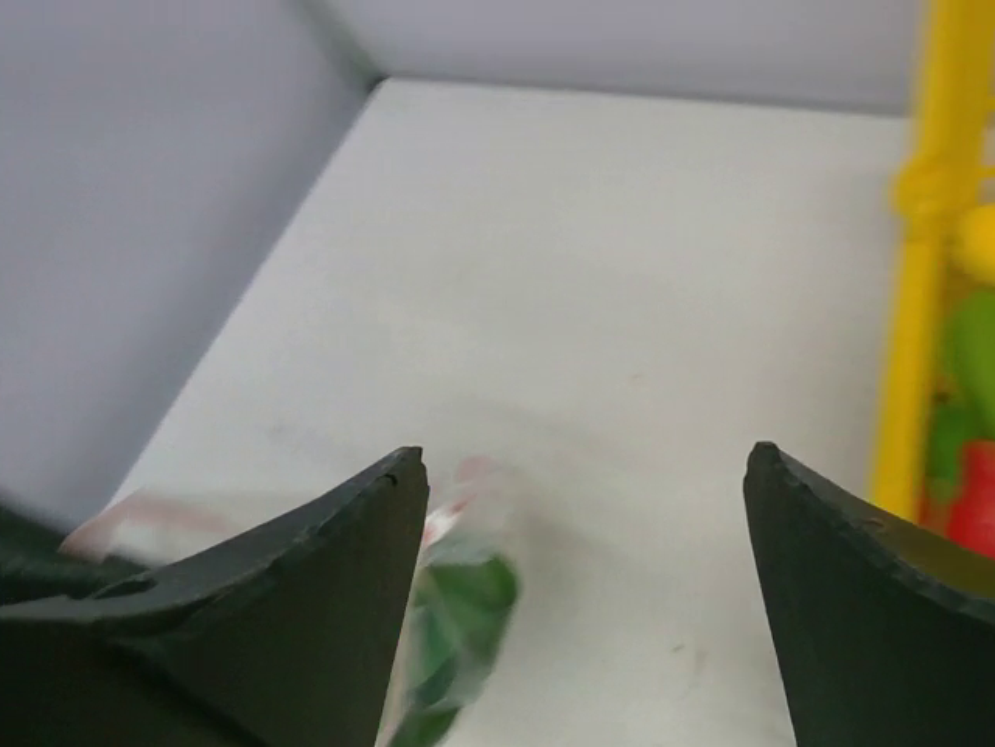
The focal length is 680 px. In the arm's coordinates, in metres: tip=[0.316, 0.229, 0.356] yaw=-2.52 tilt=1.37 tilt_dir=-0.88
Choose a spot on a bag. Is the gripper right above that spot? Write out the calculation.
Bag: pixel (459, 623)
Where the gripper would land: (757, 630)
Offset right in the image ≈ -0.139 m
Offset up in the image ≈ -0.006 m
Image right, in the arm's axes = (cos(yaw), sin(yaw)) = (cos(-2.52), sin(-2.52)) = (-0.813, -0.582)
Image up, in the arm's axes = (-sin(yaw), cos(yaw)) = (0.582, -0.813)
Move = offset right × image right + offset up × image up = -0.139 × (-0.813, -0.582) + (-0.006) × (0.582, -0.813) = (0.110, 0.086) m
Goal = tip + move = (0.316, 0.229) + (0.110, 0.086) = (0.426, 0.315) m
Distance to move = √(0.110² + 0.086²) = 0.140 m
Lined up (within 0.02 m)? 0.140 ≥ 0.02, so no
